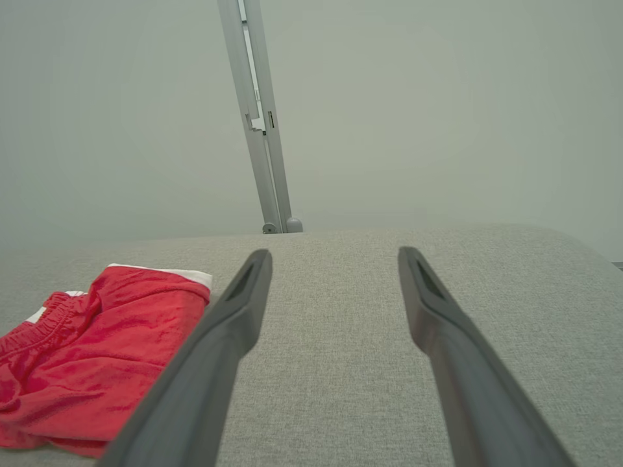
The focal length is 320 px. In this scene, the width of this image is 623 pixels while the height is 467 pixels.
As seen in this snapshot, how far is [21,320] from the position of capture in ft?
1.201

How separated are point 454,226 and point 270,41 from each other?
50.3cm

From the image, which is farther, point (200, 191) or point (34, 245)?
point (34, 245)

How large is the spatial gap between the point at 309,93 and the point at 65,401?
2.086ft

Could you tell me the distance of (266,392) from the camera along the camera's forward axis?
254 millimetres

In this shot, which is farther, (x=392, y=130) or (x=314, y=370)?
(x=392, y=130)

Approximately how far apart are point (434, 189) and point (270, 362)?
60.8cm

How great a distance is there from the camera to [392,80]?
0.642 metres

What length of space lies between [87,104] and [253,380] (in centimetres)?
76.5

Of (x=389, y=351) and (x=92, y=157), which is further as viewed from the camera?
(x=92, y=157)

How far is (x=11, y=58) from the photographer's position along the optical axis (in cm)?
68.7

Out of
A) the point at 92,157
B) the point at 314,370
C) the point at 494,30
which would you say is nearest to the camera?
the point at 314,370

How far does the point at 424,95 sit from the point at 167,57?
536 millimetres

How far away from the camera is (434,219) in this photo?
30.65 inches

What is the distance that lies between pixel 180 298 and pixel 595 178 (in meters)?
0.876

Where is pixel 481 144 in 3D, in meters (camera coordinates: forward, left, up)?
(0.681, -0.373, 0.195)

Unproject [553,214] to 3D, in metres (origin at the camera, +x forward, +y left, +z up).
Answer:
(0.737, -0.582, 0.046)

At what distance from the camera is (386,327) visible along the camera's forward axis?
0.298 metres

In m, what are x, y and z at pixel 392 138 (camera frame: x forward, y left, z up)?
(0.698, -0.181, 0.209)

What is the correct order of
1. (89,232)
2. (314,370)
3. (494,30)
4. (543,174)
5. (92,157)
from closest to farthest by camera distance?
(314,370) < (494,30) < (543,174) < (92,157) < (89,232)

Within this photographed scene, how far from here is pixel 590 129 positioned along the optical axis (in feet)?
2.095

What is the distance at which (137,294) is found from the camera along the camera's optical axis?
0.949 feet

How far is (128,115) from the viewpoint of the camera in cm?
72.5
